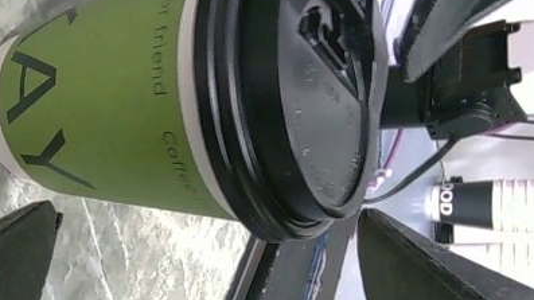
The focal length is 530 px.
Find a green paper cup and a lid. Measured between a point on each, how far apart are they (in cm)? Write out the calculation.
Green paper cup: at (135, 98), depth ≈ 13.2 cm
Lid: at (293, 81), depth ≈ 11.7 cm
Difference across the image ≈ 3.8 cm
Depth difference = 13.2 - 11.7 = 1.5 cm
Distance = sqrt(difference across the image^2 + depth difference^2) = sqrt(3.8^2 + 1.5^2) = 4.1 cm
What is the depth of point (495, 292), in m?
0.09
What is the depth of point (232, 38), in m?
0.11
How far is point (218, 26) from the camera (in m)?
0.11
